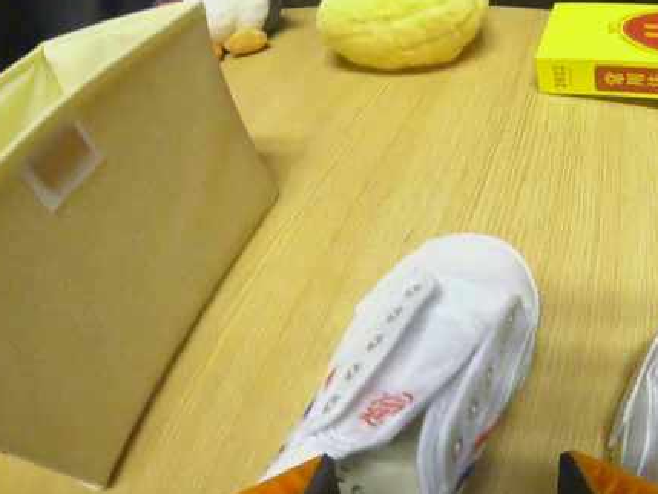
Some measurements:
Question: I'd like the distance from the camera to the yellow round cushion at x=404, y=9.
[A] 39.2 cm
[B] 62.5 cm
Answer: A

Question: Which object lies further away from the lens, the spot at x=307, y=290 or the beige fabric storage box at x=59, y=258?
[A] the spot at x=307, y=290
[B] the beige fabric storage box at x=59, y=258
Answer: A

Question: Need the closer of the spot at x=278, y=37 and the spot at x=138, y=353 to the camera.
[A] the spot at x=278, y=37
[B] the spot at x=138, y=353
Answer: B

Question: What's the depth to the spot at x=98, y=98?
[A] 39.7 cm
[B] 20.8 cm
Answer: B

